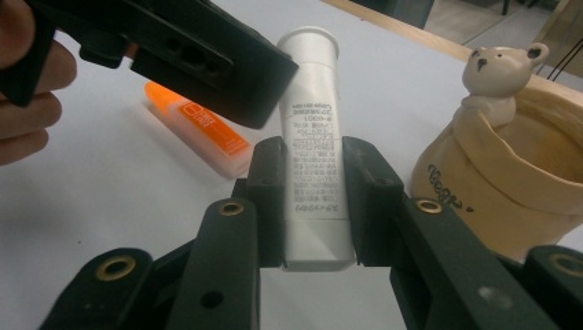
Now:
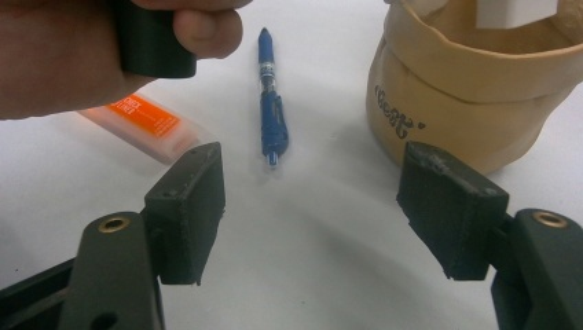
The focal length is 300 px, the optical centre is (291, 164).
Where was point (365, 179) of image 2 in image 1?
hidden
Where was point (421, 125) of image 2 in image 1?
[469, 209]
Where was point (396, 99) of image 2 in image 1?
[451, 182]
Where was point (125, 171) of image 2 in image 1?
[189, 176]
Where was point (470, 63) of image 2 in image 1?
[530, 177]
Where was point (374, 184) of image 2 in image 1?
hidden
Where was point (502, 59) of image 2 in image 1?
[557, 181]
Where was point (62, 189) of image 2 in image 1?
[128, 177]
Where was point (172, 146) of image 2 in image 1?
[238, 165]
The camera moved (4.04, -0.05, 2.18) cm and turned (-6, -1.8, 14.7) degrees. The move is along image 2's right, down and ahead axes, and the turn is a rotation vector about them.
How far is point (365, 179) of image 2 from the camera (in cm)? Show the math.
Match in image 1: hidden, so can't triangulate
Estimated depth: about 15.9 cm
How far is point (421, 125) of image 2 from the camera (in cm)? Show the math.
Match in image 1: (469, 209)
Lens distortion: small
With the camera's turn undone = (469, 209) rotated by (6, 1.8, -14.7) degrees = (483, 130)
Disparity in x = 483 - 421 = 62 px
Pixels from centre = 483 - 291 = 192 px
Depth = (focal length * move right - pixels from centre * move ahead) / disparity = (300 * 4.04 - 192 * 2.18) / 62 = (1212 - 418.56) / 62 = 793.44 / 62 = 12.8 cm
